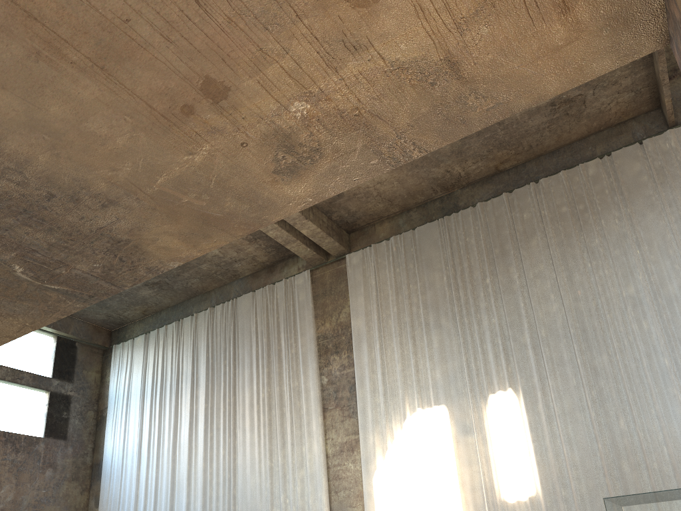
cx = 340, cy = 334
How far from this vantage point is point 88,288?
17.3 feet

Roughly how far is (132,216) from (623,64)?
338 centimetres

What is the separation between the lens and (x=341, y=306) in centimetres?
1423

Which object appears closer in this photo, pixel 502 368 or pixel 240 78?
pixel 240 78

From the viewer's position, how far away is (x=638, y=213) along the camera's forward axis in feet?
35.7

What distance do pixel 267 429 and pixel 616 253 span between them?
27.8 ft

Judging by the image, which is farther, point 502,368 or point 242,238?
point 242,238

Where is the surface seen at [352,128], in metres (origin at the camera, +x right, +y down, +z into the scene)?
(0.08, -1.29, 3.65)

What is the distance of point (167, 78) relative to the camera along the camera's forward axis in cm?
321

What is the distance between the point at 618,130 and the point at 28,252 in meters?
11.3

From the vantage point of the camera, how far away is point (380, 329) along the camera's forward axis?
13227 millimetres

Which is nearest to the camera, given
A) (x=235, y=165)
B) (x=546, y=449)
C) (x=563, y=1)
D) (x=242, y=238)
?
(x=563, y=1)

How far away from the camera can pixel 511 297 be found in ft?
38.5

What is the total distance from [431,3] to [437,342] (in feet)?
31.9

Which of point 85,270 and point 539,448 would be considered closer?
point 85,270

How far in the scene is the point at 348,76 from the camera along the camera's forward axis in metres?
3.28

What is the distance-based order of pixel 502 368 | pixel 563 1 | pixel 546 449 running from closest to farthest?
1. pixel 563 1
2. pixel 546 449
3. pixel 502 368

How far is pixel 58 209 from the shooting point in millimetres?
4206

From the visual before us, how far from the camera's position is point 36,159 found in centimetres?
371

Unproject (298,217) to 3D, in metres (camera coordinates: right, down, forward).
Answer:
(-0.93, -2.62, 13.04)

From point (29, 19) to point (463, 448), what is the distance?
33.0 ft

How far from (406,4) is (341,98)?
0.67m

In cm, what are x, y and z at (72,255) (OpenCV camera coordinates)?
(-219, -64, 477)
